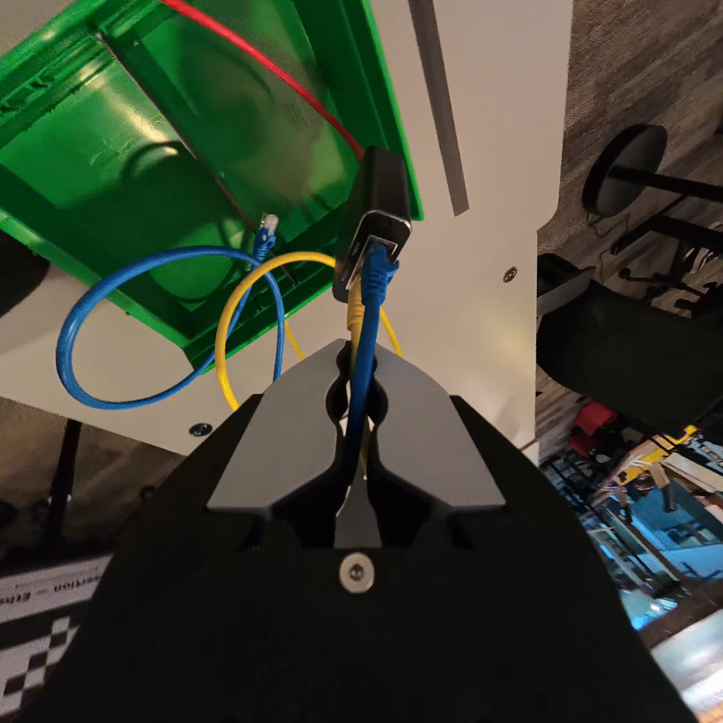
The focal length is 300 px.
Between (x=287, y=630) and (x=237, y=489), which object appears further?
(x=237, y=489)

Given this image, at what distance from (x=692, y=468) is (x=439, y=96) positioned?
285.8 centimetres

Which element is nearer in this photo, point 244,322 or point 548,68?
point 244,322

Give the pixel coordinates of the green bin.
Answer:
(78, 188)

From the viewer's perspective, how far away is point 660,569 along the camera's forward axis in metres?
4.39

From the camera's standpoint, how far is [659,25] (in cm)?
109.7

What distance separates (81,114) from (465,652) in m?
0.38

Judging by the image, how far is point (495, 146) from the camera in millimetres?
390

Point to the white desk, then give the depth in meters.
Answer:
(489, 156), 0.396 meters

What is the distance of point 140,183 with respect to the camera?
273 mm

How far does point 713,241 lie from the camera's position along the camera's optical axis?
1.60m

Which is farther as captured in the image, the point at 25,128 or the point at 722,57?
the point at 722,57

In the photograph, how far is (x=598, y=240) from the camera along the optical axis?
1.75 meters

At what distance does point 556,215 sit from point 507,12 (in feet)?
4.88

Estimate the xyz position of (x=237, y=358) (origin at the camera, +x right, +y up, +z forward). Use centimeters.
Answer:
(-18.0, 0.5, 44.2)

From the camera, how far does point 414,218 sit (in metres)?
0.31

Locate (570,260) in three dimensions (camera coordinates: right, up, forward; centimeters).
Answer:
(122.1, 58.8, 177.1)

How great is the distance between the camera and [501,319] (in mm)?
702

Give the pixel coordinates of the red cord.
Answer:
(273, 66)

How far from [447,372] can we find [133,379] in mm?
625

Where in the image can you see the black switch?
[371,219]
